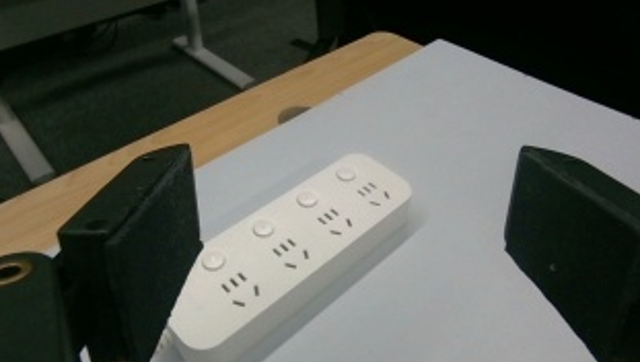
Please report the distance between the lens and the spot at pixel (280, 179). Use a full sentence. The spot at pixel (280, 179) is at a depth of 16 in.
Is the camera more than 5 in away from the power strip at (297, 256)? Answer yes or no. Yes
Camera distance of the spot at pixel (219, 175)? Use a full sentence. From the lens, the spot at pixel (219, 175) is about 16 in away.
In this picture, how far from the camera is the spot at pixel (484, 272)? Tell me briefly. The spot at pixel (484, 272) sits 13 in from the camera.
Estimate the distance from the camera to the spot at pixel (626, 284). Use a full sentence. Measured from the camera, the spot at pixel (626, 284) is 3 in away.
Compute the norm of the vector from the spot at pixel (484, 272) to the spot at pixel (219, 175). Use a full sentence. From the spot at pixel (484, 272) to the spot at pixel (219, 175) it is 9 in.
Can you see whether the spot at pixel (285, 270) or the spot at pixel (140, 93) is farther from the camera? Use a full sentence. Checking the spot at pixel (285, 270) against the spot at pixel (140, 93), the farther from the camera turns out to be the spot at pixel (140, 93).
